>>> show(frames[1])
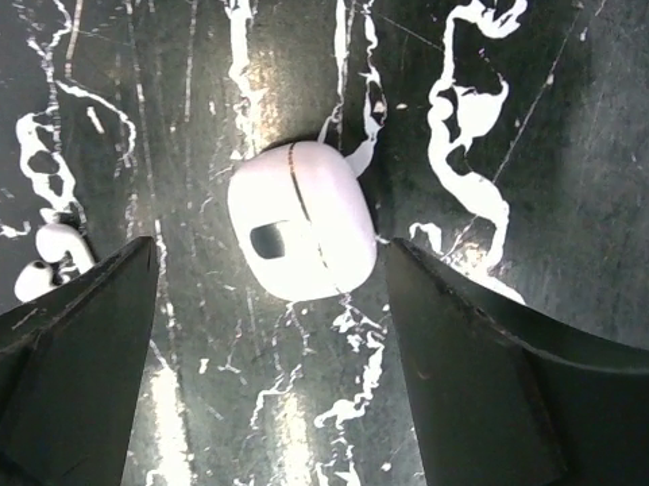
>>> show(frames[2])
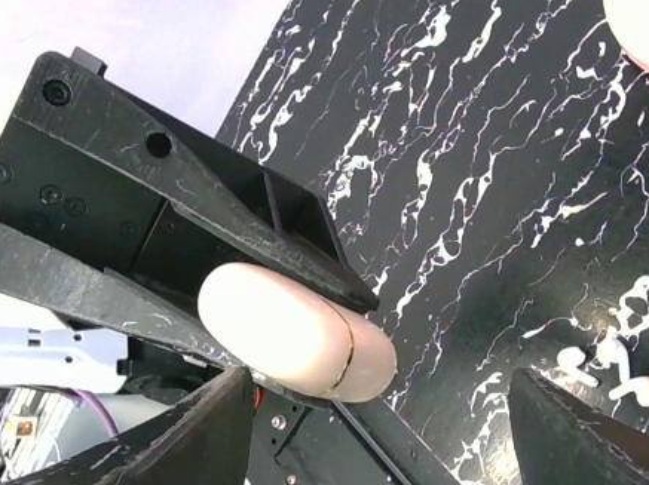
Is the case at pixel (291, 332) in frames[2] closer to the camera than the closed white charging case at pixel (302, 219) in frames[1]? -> Yes.
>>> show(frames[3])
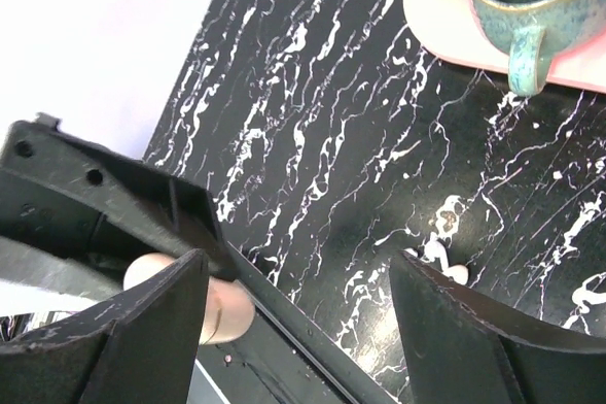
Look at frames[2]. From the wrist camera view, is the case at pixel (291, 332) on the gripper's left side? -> Yes.
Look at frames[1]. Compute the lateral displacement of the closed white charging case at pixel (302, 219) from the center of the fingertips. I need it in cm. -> Right 1.1 centimetres.
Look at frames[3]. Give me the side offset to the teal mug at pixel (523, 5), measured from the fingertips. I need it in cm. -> Right 15.2 centimetres.
